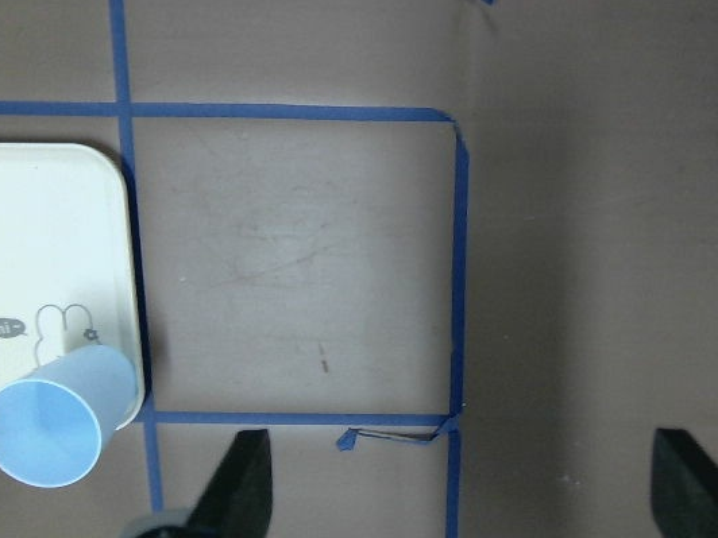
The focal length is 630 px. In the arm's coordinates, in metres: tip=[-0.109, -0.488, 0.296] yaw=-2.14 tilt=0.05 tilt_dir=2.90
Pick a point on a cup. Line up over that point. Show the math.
Cup: at (51, 422)
Going straight down, the gripper lands at: (432, 230)
Error right in the image ~ -0.279 m
Error up in the image ~ -0.128 m
Image right, in the arm's axes = (cos(yaw), sin(yaw)) = (cos(-2.14), sin(-2.14)) = (-0.539, -0.842)
Image up, in the arm's axes = (-sin(yaw), cos(yaw)) = (0.842, -0.539)
Move = error right * image right + error up * image up = -0.279 * (-0.539, -0.842) + (-0.128) * (0.842, -0.539) = (0.043, 0.304) m
Goal = tip + move = (-0.109, -0.488) + (0.043, 0.304) = (-0.066, -0.184) m
Length of the move = sqrt(0.043**2 + 0.304**2) = 0.307 m
Lined up to begin with (within 0.02 m)? 0.307 >= 0.02, so no
